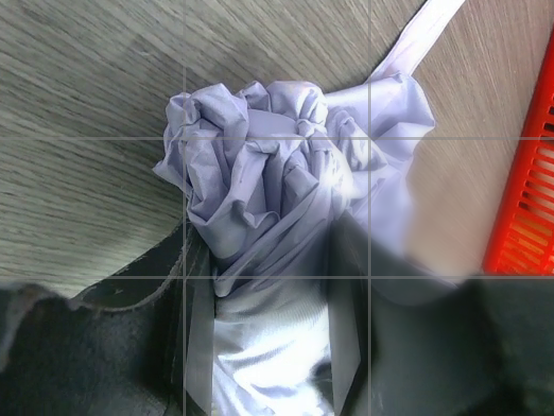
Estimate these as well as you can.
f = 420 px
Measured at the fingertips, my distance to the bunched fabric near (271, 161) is 0.033 m.
